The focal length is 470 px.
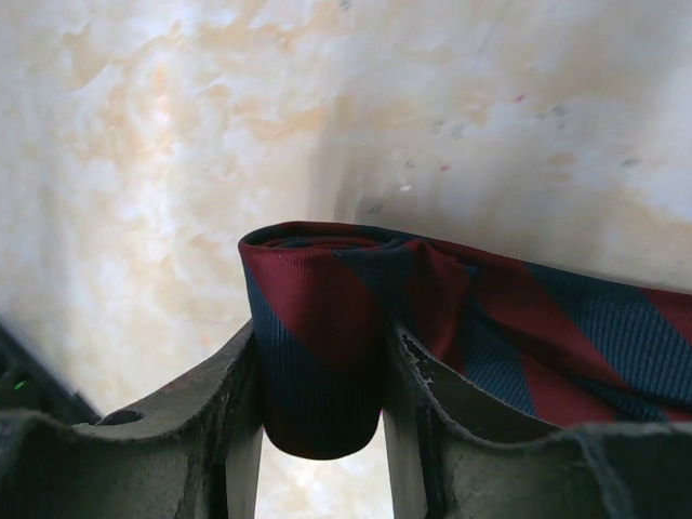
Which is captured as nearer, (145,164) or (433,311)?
(433,311)

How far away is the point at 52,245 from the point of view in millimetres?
317

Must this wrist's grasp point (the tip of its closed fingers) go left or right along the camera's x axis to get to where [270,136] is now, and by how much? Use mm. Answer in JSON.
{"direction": "left", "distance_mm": 24}

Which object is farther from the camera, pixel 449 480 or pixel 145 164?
pixel 145 164

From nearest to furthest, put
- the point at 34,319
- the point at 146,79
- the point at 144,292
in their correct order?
the point at 146,79
the point at 144,292
the point at 34,319

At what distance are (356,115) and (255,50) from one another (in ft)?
0.171

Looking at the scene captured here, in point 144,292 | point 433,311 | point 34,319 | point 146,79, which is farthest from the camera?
point 34,319

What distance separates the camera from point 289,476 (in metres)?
0.228

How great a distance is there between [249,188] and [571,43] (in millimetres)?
128

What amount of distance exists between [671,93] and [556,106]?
0.026m

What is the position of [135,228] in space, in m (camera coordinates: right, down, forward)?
(-0.115, -0.017, 0.253)

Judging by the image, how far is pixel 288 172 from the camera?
7.21 inches

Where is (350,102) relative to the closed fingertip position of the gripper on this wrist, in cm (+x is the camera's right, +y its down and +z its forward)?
(0.8, -7.5, 1.1)

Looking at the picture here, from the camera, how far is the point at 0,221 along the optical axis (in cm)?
35.9

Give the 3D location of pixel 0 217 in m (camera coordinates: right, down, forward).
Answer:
(-0.270, -0.033, 0.358)

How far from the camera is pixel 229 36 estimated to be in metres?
0.183

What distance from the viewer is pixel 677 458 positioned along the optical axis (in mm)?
32

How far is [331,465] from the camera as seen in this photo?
0.686 ft

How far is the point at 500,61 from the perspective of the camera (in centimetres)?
13.0

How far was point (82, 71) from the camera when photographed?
24.6 centimetres

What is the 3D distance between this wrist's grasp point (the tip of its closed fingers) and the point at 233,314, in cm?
8.9

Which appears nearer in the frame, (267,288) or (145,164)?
(267,288)

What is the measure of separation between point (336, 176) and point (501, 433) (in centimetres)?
12.1

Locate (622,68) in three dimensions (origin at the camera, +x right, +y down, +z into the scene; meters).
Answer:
(0.068, -0.047, 0.115)

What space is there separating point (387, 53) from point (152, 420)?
12.6 centimetres

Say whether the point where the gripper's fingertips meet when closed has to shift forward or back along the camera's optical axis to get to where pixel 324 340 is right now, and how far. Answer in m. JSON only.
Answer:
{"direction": "back", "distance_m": 0.031}

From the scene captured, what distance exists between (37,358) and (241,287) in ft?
0.916
